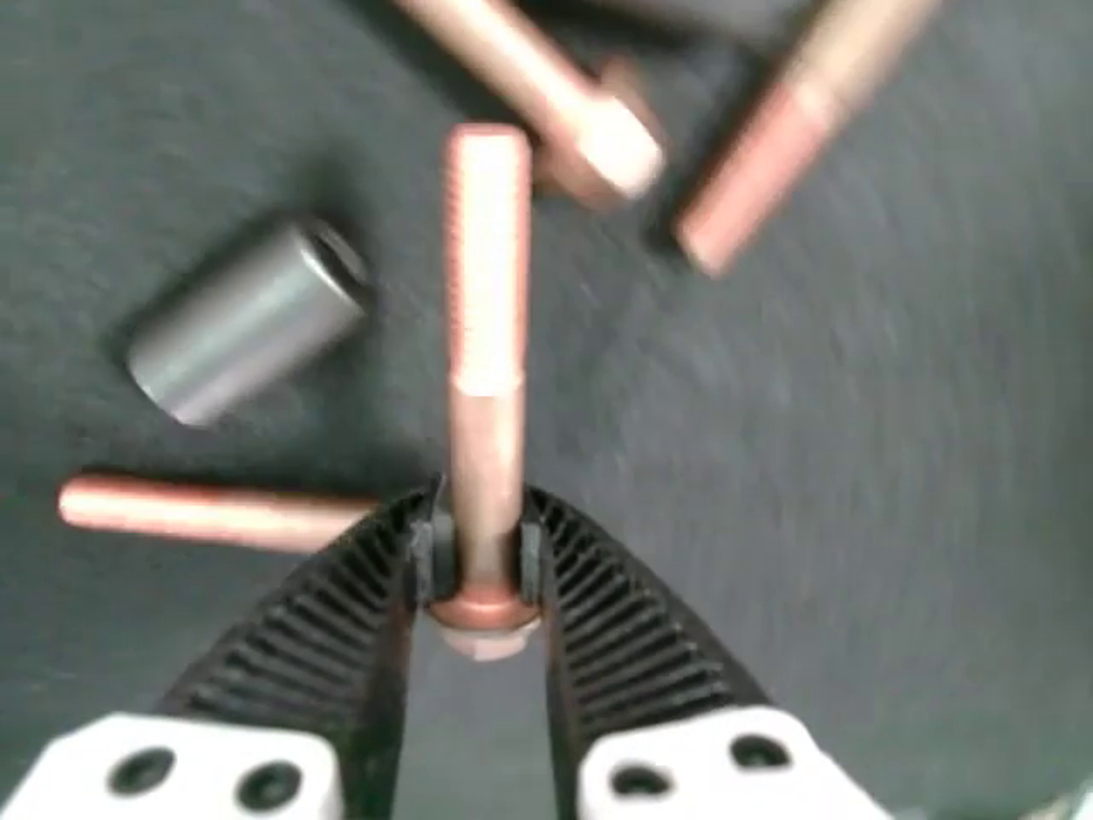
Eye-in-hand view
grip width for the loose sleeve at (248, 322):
0.7 inches
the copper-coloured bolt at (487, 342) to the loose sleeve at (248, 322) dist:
1.4 inches
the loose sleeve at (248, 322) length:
1.5 inches
